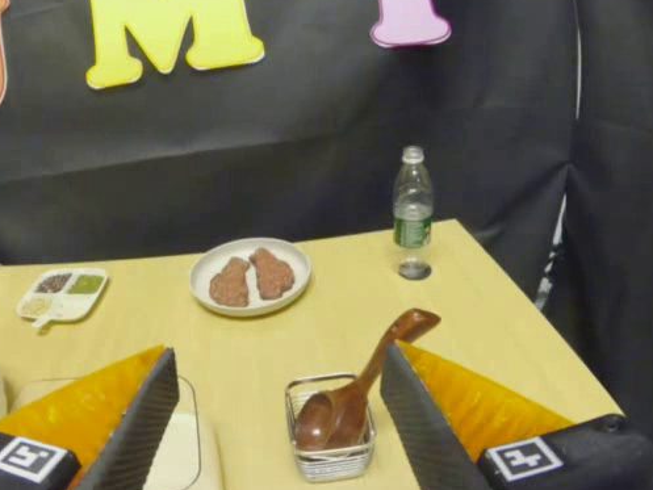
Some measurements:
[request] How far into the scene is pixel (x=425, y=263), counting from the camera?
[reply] 678 millimetres
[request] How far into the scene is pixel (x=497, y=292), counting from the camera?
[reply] 610 millimetres
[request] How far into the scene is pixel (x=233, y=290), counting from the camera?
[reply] 654 millimetres
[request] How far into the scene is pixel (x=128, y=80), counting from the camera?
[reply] 692 millimetres
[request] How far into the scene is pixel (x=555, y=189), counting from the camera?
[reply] 985 millimetres
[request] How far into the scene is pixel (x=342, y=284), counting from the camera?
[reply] 669 millimetres
